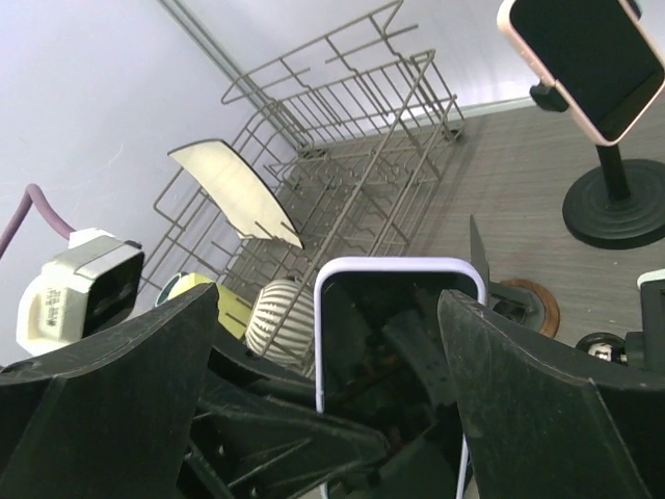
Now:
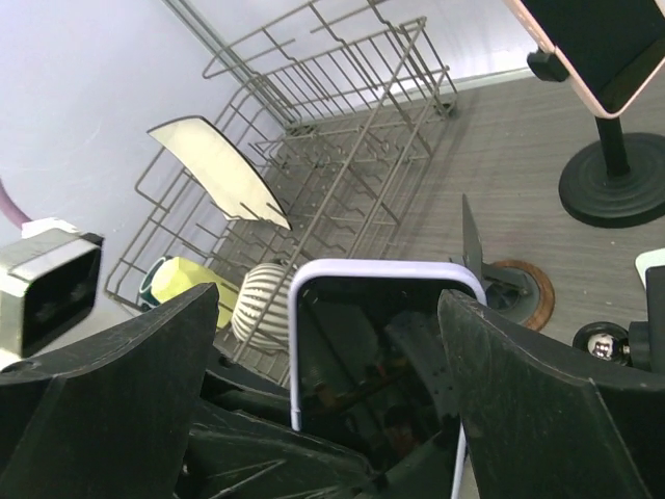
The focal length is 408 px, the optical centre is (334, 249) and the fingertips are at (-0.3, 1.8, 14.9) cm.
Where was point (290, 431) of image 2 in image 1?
[315, 413]
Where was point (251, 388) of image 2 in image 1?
[278, 377]
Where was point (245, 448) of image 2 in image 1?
[276, 429]
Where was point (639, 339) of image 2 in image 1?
[635, 347]
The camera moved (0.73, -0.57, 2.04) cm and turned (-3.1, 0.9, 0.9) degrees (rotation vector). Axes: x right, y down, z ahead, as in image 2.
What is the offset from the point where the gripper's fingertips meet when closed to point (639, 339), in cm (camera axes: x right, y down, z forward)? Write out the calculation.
Match in image 1: (635, 347)
Lens distortion: small
Corrected for the turn = (635, 347) rotated by (3.1, -0.9, -0.9) degrees = (623, 318)
Disparity in y = 318 - 339 = -21 px
Pixels from centre = 318 - 249 = 69 px
Depth = (focal length · move down - pixels from centre · move ahead) / disparity = (408 · (-0.57) - 69 · 2.04) / (-21) = (-232.56 - 140.76) / (-21) = -373.32 / (-21) = 17.8 cm
Right of the camera ≈ 13.5 cm
Down from the camera ≈ 4.0 cm
From the fingertips = (right, down, depth) - fingertips = (13.5, 4.0, 17.8) - (-0.3, 1.8, 14.9) = (13.8, 2.2, 2.9) cm
Would closing now pinch that exact spot? no
